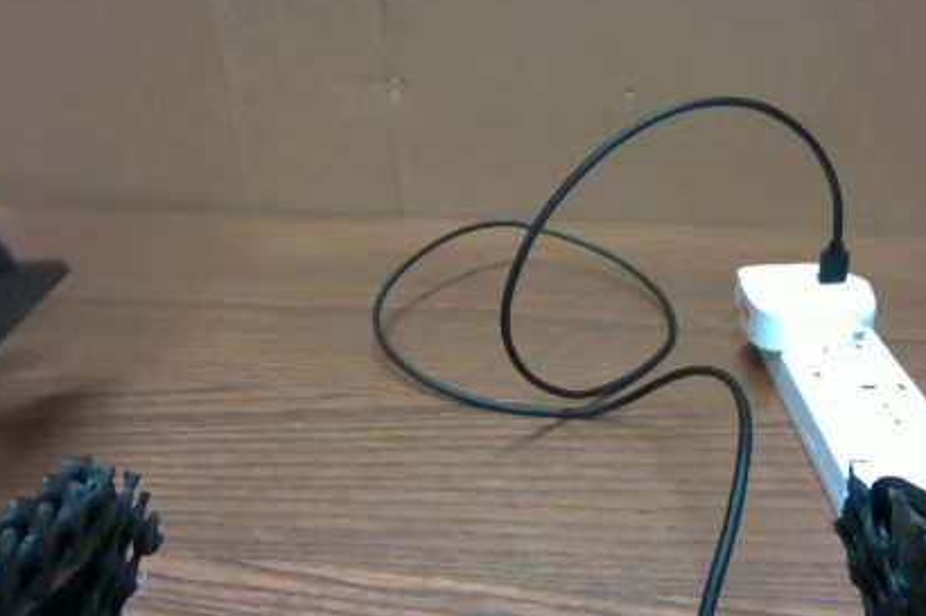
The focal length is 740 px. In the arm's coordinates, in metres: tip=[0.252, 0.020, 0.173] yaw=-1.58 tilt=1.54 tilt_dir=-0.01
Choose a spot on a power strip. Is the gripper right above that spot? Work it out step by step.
Power strip: at (870, 427)
Going straight down, the gripper lands: below the picture
Offset right in the picture ~ 0.169 m
Offset up in the picture ~ 0.206 m
Picture right, in the arm's axes = (cos(yaw), sin(yaw)) = (cos(-1.58), sin(-1.58)) = (-0.009, -1.000)
Picture up, in the arm's axes = (-sin(yaw), cos(yaw)) = (1.000, -0.009)
Move = offset right * picture right + offset up * picture up = 0.169 * (-0.009, -1.000) + 0.206 * (1.000, -0.009) = (0.204, -0.171) m
New position = tip + move = (0.252, 0.020) + (0.204, -0.171) = (0.456, -0.151) m
Length of the move = sqrt(0.204**2 + (-0.171)**2) = 0.266 m
Lined up (within 0.02 m)? 0.266 >= 0.02, so no
